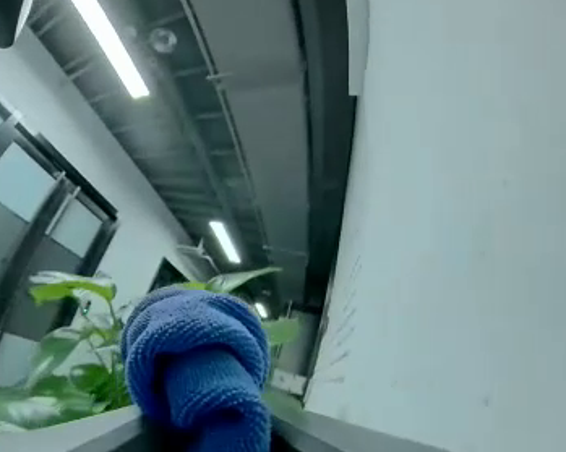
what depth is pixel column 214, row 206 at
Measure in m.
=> Around 3.5 meters
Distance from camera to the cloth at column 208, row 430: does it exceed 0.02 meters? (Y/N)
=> Y
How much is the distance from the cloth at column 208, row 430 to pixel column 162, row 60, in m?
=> Around 2.4 meters
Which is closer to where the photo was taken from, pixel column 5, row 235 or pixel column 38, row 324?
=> Pixel column 5, row 235
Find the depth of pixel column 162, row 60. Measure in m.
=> Around 1.8 meters
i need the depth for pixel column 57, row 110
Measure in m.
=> Around 1.8 meters
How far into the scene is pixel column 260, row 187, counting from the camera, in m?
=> Around 2.6 meters
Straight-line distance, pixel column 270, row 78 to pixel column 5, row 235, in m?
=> Around 2.6 meters
